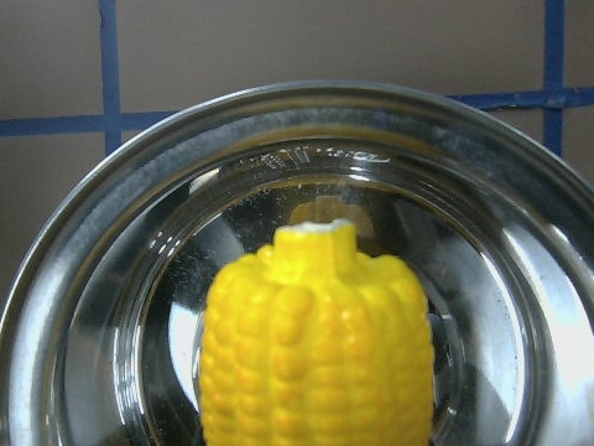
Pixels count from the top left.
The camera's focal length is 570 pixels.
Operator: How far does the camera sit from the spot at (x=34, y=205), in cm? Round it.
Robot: It's roughly 33 centimetres from the lens.
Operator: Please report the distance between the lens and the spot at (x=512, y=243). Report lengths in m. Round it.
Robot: Close to 0.23 metres.
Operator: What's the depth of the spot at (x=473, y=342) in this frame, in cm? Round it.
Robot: The camera is 27 centimetres from the spot at (x=473, y=342).
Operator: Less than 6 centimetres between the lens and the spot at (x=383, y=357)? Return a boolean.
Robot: false
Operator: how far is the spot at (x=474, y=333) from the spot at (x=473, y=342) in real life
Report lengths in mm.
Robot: My estimate is 5 millimetres.
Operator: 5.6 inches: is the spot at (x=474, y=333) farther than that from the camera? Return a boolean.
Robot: true
